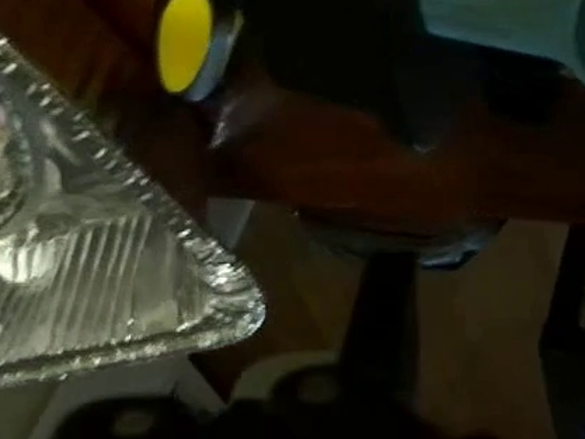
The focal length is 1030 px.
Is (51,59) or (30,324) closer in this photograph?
(51,59)

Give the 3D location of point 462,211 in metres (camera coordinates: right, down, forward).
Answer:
(0.065, -0.003, 0.393)

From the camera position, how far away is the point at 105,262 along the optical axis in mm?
449

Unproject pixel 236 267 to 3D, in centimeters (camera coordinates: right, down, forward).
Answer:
(-1.8, 1.6, 35.6)

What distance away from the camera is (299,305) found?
8.526 feet

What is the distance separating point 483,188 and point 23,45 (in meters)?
0.16

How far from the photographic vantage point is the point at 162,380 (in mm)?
2788

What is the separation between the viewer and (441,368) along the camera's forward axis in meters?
2.60

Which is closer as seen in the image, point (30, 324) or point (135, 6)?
point (135, 6)

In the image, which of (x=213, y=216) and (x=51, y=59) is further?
(x=213, y=216)

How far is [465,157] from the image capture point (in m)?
0.37

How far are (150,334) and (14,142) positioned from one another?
0.09 m

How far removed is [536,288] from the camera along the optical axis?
220.8 centimetres

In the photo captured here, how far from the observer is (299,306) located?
259.9cm

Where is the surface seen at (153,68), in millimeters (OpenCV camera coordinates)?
(-44, -50, 351)

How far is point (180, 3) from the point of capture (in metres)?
0.32

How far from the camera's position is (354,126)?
0.38m

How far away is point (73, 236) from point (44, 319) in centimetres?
3.8

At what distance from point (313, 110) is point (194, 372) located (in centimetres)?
252.8

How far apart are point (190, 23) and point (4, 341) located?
0.713 feet

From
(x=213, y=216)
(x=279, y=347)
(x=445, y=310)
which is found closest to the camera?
(x=213, y=216)

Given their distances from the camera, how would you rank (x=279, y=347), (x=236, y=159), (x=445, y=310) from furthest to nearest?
(x=279, y=347) > (x=445, y=310) > (x=236, y=159)

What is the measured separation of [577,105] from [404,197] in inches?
3.56
